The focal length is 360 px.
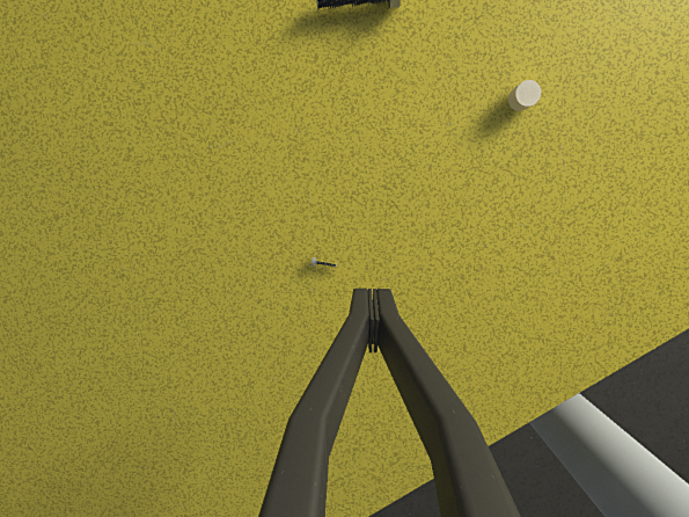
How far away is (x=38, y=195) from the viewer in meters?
0.282

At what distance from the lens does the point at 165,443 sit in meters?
0.308

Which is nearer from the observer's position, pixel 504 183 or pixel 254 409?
pixel 504 183

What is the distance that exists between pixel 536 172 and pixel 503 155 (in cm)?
2.8

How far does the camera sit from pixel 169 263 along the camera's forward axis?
0.286 meters

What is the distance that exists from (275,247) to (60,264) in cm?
17.1

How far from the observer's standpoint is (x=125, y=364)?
0.299 m

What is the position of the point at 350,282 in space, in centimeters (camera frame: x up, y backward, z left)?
(-1.8, -28.4, -0.5)

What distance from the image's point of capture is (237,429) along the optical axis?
30.4 cm

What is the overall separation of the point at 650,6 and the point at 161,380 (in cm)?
46.1

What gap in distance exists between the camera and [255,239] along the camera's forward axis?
0.923 ft

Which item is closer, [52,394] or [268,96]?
[268,96]

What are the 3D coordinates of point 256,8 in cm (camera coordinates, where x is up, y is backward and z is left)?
(17.9, -25.8, 6.3)

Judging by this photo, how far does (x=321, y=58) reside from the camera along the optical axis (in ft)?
0.857

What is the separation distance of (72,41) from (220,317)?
0.230 meters

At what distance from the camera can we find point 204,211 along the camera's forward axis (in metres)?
0.279
